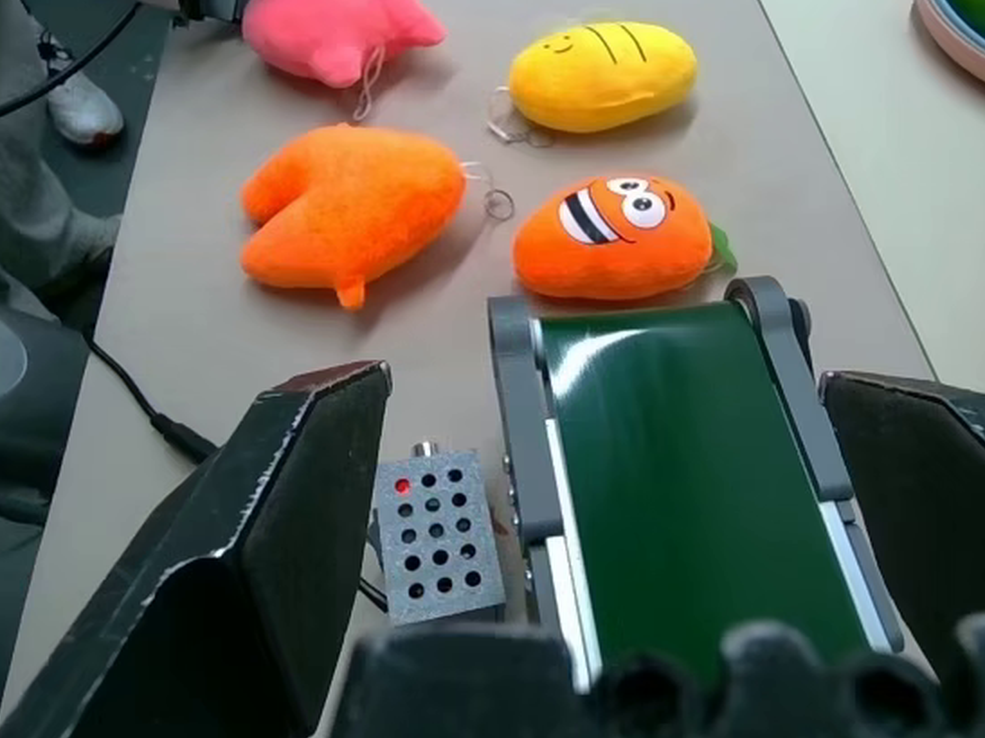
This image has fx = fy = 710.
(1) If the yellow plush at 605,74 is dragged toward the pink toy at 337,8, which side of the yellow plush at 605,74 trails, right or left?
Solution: right
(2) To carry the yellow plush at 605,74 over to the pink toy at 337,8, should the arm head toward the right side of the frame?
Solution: no
